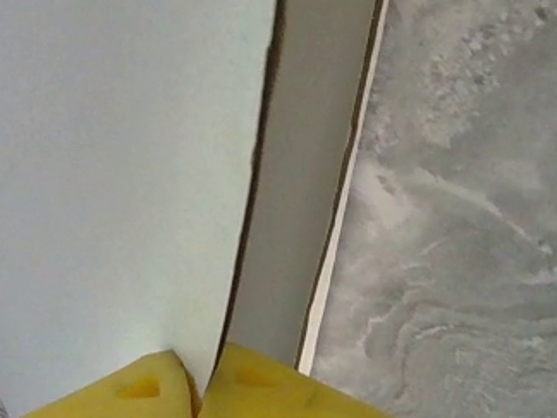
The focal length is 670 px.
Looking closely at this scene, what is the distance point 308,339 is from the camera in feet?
0.652

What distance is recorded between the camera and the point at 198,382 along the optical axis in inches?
3.29

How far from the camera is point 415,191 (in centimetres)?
15.4

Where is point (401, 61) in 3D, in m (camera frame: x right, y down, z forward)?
(0.025, -0.030, 0.138)

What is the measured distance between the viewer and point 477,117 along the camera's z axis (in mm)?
137

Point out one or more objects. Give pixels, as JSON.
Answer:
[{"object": "paper box", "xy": [98, 28]}]

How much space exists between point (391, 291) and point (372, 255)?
1.0cm

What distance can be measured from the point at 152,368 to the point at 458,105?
0.084m

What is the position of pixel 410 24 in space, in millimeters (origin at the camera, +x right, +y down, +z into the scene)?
(26, -36, 134)

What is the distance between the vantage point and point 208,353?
0.091 m

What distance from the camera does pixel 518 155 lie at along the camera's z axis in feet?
0.451

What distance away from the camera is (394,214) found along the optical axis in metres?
0.160

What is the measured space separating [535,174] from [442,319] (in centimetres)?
4.7

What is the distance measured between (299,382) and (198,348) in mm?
16

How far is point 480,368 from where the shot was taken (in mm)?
171
